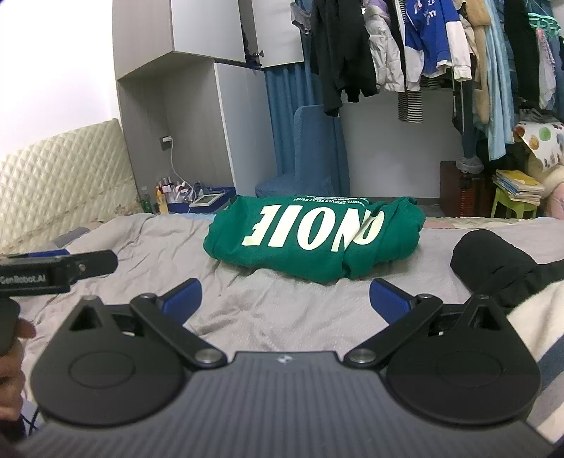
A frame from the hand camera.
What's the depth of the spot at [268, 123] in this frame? 215.5 cm
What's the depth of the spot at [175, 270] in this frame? 69.3 cm
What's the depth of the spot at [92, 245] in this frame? 73.5 cm
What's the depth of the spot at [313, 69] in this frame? 169.6 cm
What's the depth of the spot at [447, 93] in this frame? 176.8 cm
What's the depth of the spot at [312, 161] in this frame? 166.2 cm
